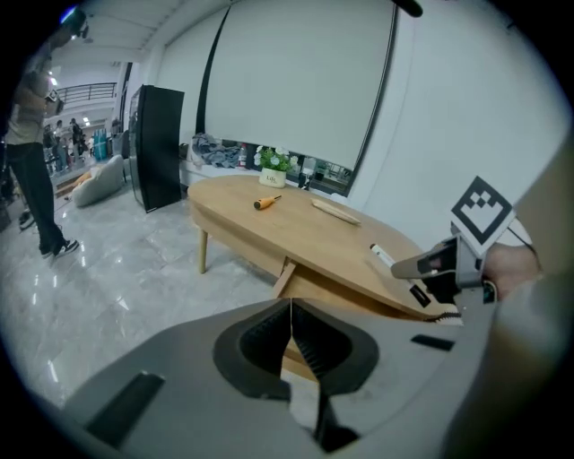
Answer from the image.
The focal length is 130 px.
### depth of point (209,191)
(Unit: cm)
41.8 cm.

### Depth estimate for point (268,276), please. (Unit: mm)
733 mm.

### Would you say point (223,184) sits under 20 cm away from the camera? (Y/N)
N.

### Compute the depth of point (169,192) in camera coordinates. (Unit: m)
1.049 m.

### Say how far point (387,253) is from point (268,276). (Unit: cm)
59.5 cm.

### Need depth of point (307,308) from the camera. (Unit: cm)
8.6 cm.

